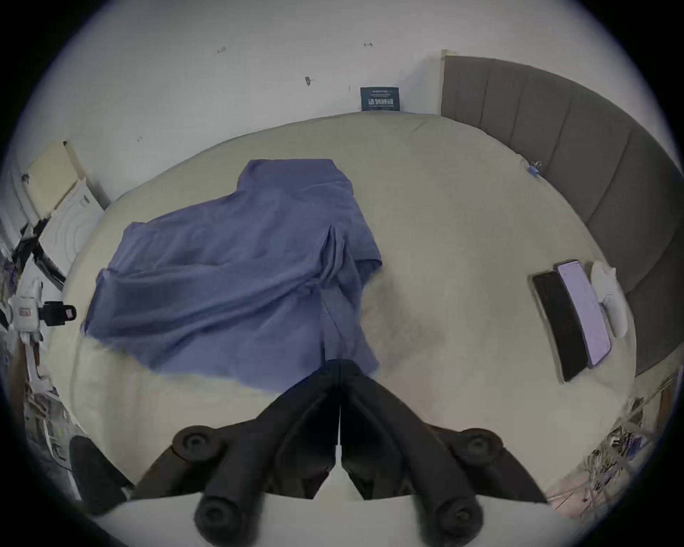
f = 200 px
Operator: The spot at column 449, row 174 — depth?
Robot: 12.2 in
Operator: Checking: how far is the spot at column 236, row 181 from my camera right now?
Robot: 15.7 in
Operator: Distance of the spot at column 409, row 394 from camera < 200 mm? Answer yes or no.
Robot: yes
